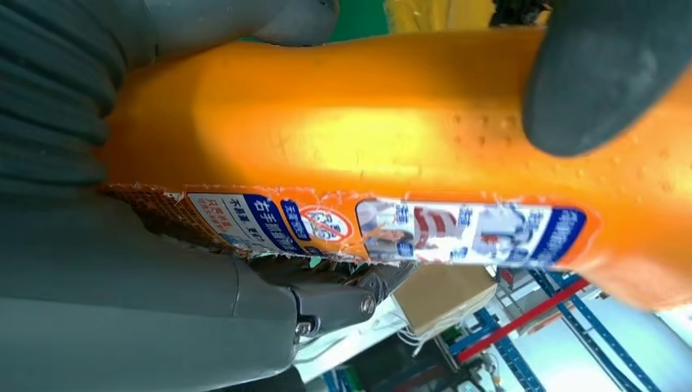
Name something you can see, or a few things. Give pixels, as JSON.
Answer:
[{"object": "bottle", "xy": [367, 139]}]

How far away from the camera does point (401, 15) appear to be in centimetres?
28.0

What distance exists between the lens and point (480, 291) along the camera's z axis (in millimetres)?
724

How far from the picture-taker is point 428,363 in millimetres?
1771

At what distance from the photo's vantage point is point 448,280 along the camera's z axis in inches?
29.39

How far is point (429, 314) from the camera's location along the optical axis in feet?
2.398

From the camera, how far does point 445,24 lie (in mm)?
298

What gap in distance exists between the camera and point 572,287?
1.924 metres
